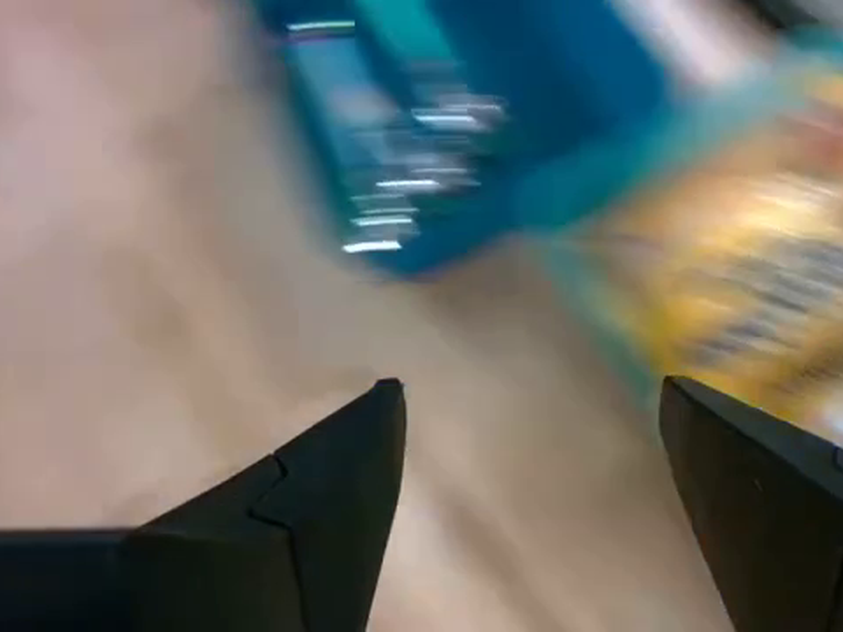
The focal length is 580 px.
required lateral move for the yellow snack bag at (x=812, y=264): Right.
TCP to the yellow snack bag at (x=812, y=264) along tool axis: 0.108 m.
